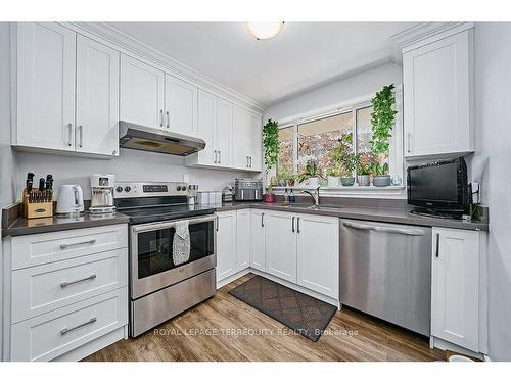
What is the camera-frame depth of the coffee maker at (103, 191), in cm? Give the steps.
Edge pixels: (102, 174), (102, 213)
Real span parallel to the image plane ~ 32.5 cm
Span in pixels = 213 - 174 = 39 px
Focal length ~ 210 px
Depth = focal length * real span / span in pixels = 210 * 32.5 / 39 = 175.0 cm
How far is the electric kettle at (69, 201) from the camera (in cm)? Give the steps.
Edge pixels: (69, 184), (69, 214)
Real span parallel to the image plane ~ 22.4 cm
Span in pixels = 214 - 184 = 30 px
Depth = focal length * real span / span in pixels = 210 * 22.4 / 30 = 156.8 cm
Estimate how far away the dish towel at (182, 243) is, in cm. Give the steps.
Edge pixels: (181, 220), (181, 264)
Real span parallel to the image plane ~ 37.4 cm
Span in pixels = 264 - 220 = 44 px
Depth = focal length * real span / span in pixels = 210 * 37.4 / 44 = 178.5 cm
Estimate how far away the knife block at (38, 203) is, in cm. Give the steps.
Edge pixels: (35, 188), (35, 218)
Real span parallel to the image plane ~ 21.1 cm
Span in pixels = 218 - 188 = 30 px
Depth = focal length * real span / span in pixels = 210 * 21.1 / 30 = 147.7 cm
